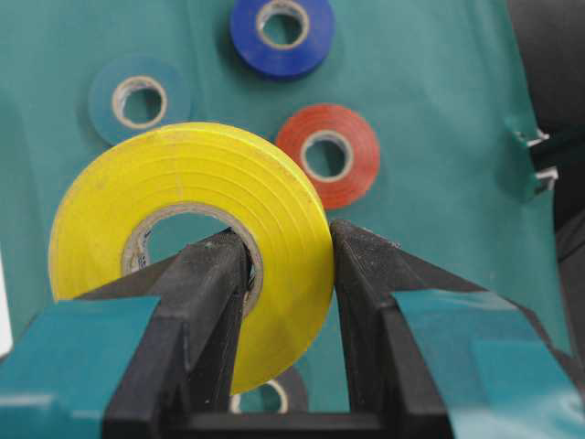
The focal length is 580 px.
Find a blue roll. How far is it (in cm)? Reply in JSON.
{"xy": [279, 61], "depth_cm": 42.4}
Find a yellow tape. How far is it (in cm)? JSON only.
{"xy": [220, 166], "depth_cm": 14.1}
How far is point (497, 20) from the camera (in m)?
0.45
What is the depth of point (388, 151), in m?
0.44
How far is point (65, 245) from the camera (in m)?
0.14
